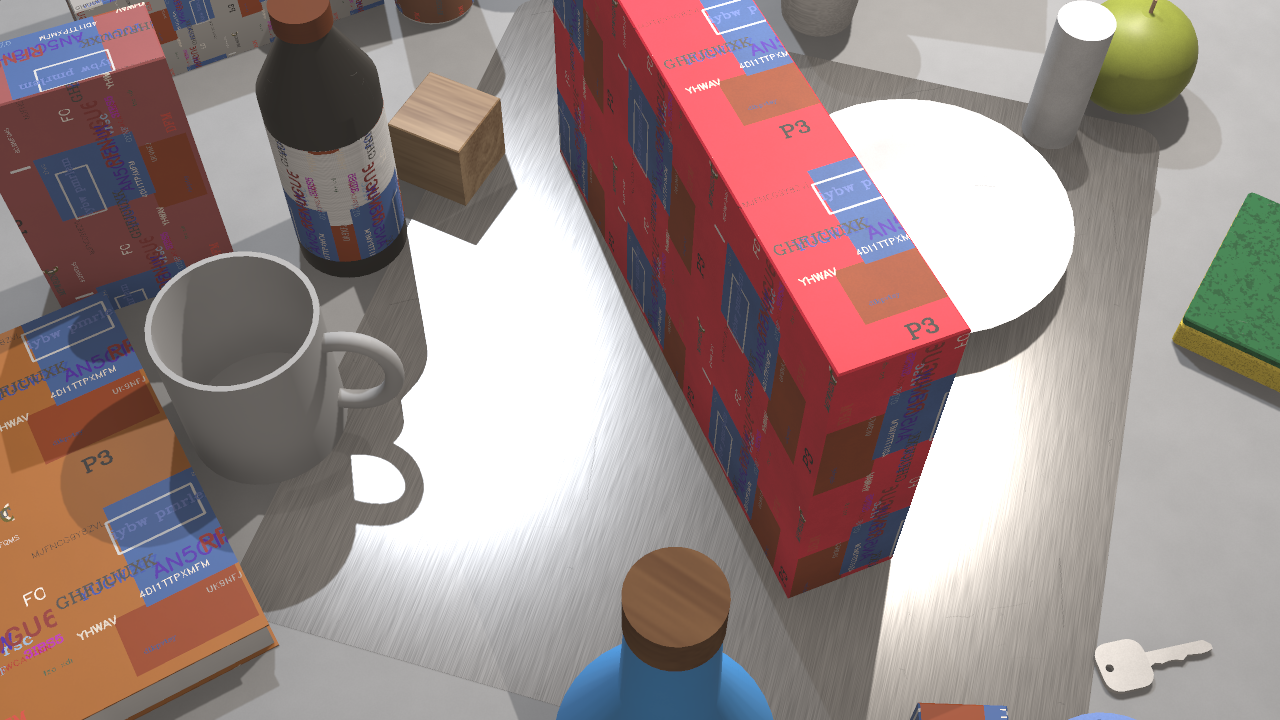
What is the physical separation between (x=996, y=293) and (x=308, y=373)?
15.01 inches

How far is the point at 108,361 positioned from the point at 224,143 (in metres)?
0.182

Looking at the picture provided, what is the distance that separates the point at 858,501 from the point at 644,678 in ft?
0.877

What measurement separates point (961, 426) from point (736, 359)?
0.557 feet

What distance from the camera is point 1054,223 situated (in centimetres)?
83.9

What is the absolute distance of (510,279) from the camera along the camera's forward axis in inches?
32.92

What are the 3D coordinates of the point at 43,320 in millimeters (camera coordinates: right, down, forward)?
(-321, -21, 786)

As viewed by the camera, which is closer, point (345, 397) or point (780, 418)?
point (780, 418)

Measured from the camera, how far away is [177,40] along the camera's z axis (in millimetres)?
903

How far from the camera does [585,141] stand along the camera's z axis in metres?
0.820

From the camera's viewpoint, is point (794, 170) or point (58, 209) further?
point (58, 209)

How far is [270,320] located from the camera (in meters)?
0.776

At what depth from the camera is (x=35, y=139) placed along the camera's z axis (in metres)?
0.705

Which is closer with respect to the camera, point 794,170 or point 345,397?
point 794,170

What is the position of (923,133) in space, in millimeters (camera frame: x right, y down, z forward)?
(172, -137, 885)

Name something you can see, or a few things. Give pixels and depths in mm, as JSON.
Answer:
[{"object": "key", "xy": [1138, 662], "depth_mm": 706}, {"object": "box", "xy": [103, 160], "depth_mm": 733}]

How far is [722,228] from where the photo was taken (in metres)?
0.636

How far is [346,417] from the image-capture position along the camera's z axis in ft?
2.561
